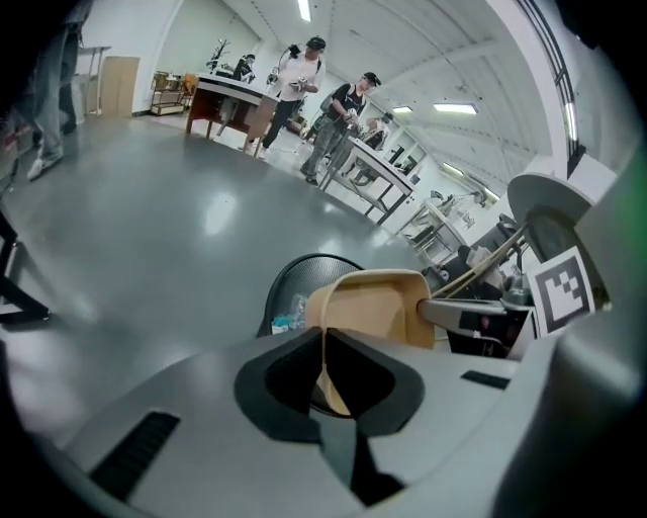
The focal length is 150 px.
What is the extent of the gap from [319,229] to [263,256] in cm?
38.1

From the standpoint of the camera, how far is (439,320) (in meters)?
0.14

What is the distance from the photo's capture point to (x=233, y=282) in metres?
0.40

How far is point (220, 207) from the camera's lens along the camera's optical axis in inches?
21.10

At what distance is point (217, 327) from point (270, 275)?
0.22 metres

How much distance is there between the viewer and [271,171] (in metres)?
0.95

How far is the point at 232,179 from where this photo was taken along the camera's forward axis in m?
0.68

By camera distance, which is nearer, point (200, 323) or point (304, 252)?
point (200, 323)

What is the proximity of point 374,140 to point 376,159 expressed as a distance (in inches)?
78.35

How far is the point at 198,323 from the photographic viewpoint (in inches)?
11.53

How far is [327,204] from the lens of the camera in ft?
3.45

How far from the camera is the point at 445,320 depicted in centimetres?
13.1

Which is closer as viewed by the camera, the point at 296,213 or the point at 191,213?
the point at 191,213

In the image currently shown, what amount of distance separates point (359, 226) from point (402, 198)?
0.54 m

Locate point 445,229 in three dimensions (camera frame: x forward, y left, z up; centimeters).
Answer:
(142.6, -133.1, 33.1)

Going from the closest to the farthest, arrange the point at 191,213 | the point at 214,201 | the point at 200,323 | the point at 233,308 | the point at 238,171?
the point at 200,323, the point at 233,308, the point at 191,213, the point at 214,201, the point at 238,171

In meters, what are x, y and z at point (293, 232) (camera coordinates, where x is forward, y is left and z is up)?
(0.683, 0.145, 0.122)
